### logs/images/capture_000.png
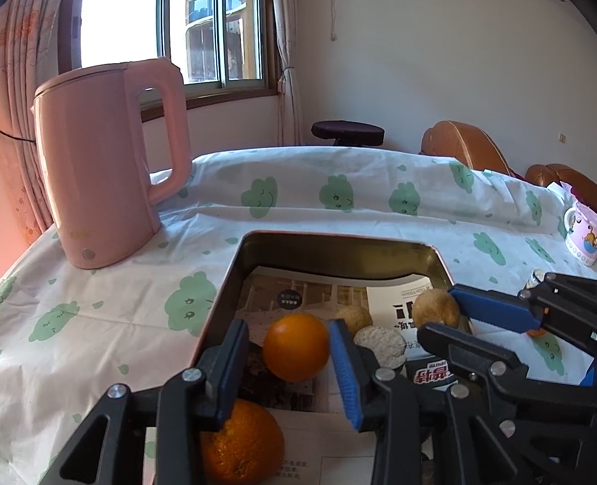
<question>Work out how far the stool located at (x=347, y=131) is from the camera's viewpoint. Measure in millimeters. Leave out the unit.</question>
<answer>1789</answer>
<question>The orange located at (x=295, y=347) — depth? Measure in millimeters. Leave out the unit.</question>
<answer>103</answer>
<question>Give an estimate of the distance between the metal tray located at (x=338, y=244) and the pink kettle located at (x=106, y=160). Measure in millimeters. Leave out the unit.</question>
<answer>233</answer>
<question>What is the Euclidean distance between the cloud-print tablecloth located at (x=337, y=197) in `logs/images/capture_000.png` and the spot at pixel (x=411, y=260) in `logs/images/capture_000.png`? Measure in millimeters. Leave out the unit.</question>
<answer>151</answer>
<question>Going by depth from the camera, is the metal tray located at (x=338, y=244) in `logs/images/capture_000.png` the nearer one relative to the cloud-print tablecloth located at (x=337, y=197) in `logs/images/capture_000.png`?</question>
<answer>Yep.</answer>
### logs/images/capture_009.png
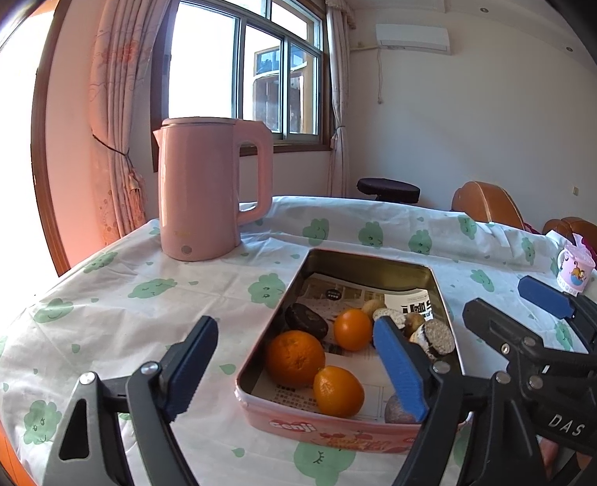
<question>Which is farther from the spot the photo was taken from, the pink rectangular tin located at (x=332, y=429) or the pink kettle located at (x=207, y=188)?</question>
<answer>pink kettle</answer>
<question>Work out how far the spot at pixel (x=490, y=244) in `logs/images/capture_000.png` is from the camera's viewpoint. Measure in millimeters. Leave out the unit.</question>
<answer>269</answer>
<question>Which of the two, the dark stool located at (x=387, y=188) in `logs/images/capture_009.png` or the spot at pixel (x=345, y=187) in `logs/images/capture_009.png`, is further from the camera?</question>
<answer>spot at pixel (x=345, y=187) in `logs/images/capture_009.png`</answer>
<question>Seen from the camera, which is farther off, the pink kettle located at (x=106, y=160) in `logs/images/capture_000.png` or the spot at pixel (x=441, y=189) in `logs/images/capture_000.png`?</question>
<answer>spot at pixel (x=441, y=189) in `logs/images/capture_000.png`</answer>
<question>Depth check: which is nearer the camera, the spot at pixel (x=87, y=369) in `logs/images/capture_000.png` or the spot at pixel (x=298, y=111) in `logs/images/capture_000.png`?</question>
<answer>spot at pixel (x=87, y=369) in `logs/images/capture_000.png`</answer>
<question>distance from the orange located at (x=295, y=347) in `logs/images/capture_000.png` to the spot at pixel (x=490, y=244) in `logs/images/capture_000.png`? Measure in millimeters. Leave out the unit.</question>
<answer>309</answer>
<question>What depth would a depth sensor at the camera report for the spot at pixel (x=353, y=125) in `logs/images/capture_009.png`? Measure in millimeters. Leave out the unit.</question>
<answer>2324</answer>
